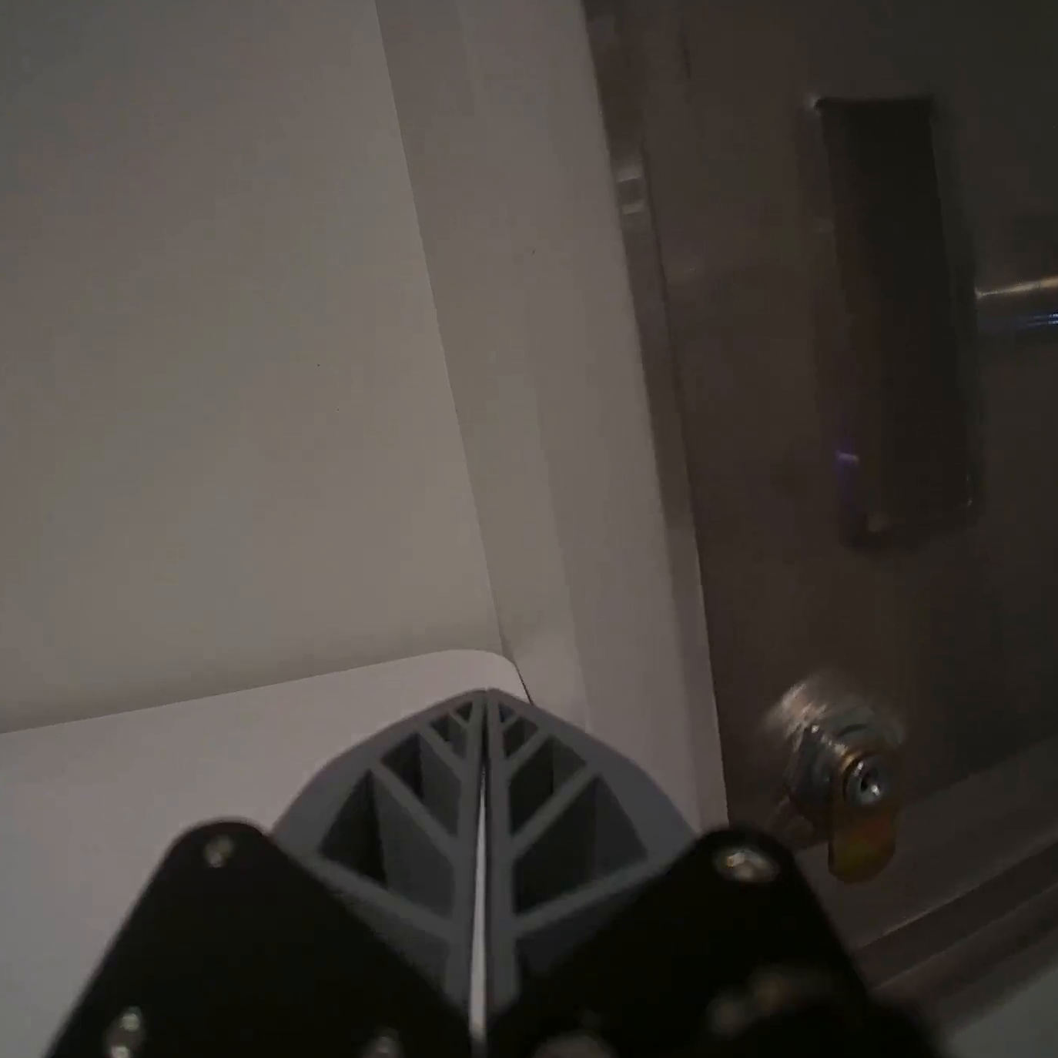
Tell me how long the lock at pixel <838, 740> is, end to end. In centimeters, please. approx. 3.6 cm
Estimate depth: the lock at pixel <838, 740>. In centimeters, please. approx. 14.5 cm
